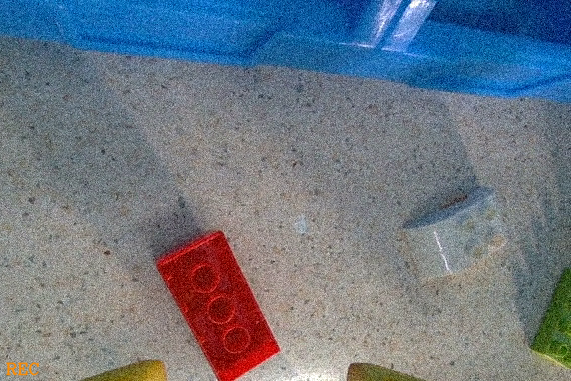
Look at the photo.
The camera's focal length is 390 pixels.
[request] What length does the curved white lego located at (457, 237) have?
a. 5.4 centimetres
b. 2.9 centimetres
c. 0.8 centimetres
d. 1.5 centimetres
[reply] a
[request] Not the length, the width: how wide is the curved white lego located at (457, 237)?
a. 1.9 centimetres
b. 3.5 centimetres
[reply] b
